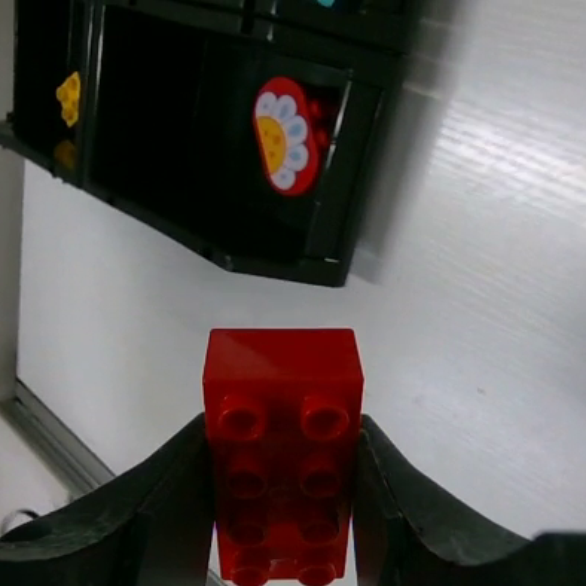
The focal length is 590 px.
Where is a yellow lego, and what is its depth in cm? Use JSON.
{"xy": [64, 89], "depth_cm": 45.6}
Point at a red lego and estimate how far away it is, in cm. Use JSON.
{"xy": [283, 390], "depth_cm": 11.3}
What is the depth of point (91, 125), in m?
0.356
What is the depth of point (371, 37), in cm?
26.8
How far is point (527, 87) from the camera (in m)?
0.270
